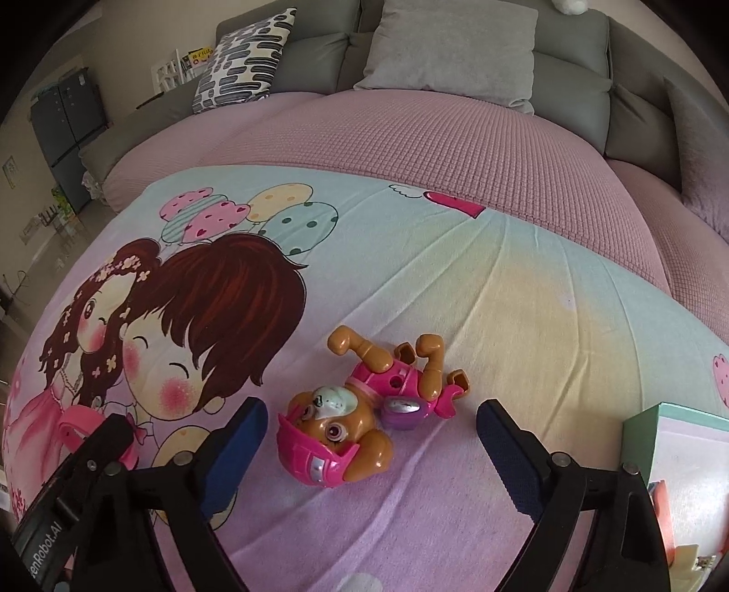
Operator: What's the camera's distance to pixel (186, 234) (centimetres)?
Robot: Approx. 19.7 cm.
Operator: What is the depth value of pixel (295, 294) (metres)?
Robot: Approx. 0.156 m.
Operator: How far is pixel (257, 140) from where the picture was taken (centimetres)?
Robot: Approx. 34.6 cm.
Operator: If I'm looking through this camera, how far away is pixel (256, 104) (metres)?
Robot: Approx. 0.559 m.
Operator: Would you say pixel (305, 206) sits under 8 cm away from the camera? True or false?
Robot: False.
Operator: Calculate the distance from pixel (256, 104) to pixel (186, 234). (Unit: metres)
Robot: Approx. 0.659 m.
